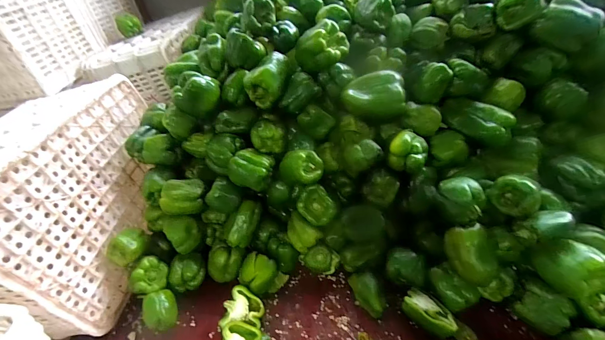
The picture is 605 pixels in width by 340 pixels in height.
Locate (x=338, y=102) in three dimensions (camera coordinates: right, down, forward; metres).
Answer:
(0.074, -0.140, 0.613)

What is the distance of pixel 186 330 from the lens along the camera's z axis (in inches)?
21.71

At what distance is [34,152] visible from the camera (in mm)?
489

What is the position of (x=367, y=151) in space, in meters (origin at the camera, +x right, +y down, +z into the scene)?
(0.122, -0.035, 0.553)

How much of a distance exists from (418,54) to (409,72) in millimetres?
38

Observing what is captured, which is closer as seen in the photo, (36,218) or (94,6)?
(36,218)

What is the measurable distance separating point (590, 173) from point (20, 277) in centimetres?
93.4

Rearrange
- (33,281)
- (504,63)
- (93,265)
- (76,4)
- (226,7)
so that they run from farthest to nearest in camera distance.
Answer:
(76,4), (226,7), (504,63), (93,265), (33,281)

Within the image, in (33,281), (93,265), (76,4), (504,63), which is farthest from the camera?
(76,4)

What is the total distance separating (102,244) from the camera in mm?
578

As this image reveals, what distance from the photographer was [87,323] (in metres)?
0.52

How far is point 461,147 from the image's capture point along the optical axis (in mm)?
582

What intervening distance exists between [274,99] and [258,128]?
0.07 meters

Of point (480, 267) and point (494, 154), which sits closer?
point (480, 267)

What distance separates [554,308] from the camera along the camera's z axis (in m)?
0.47

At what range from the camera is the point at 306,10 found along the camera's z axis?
0.69m

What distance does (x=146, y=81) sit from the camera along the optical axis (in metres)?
0.90

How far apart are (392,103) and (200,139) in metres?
0.41

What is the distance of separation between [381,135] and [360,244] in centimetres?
23.9

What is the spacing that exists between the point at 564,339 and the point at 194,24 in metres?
1.20

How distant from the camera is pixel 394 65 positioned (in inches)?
24.16

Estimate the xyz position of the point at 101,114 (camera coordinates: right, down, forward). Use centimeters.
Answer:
(-43.9, -12.1, 64.2)

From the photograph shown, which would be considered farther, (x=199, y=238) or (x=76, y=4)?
(x=76, y=4)
